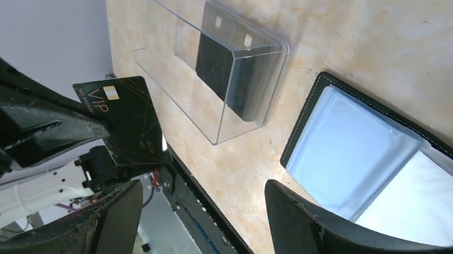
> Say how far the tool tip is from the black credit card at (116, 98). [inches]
3.7
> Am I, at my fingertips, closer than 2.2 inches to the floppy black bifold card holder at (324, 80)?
no
